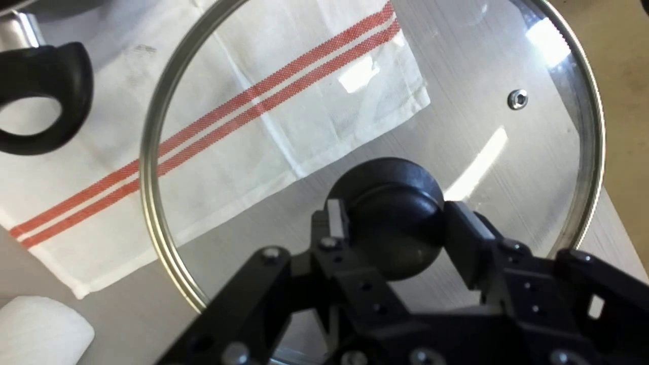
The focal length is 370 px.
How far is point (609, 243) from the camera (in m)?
0.397
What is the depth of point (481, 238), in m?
0.133
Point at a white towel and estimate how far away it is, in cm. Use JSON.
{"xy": [302, 71], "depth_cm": 31.4}
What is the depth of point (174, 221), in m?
0.362
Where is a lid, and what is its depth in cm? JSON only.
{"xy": [454, 87], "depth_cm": 32.6}
